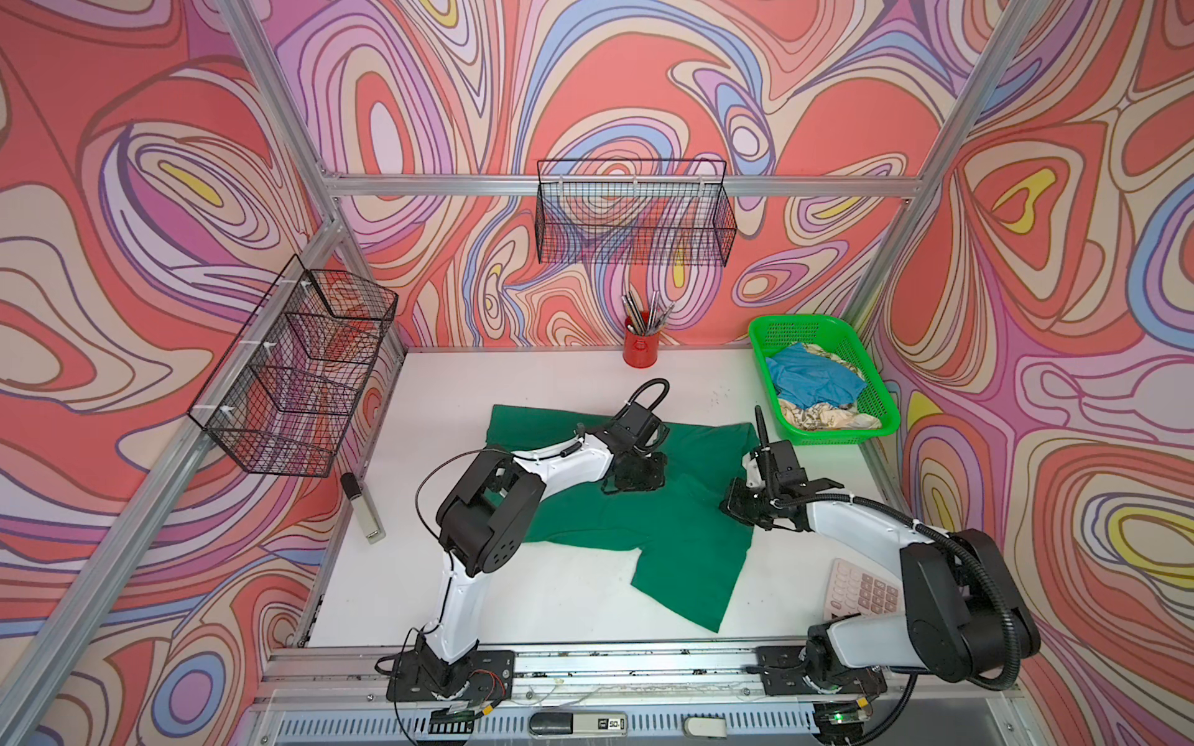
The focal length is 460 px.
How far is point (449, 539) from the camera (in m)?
0.55
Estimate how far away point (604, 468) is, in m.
0.69
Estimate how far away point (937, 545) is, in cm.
47.9
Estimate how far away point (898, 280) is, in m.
1.04
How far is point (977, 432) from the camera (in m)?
0.80
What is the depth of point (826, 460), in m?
1.03
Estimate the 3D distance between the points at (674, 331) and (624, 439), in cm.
56.1
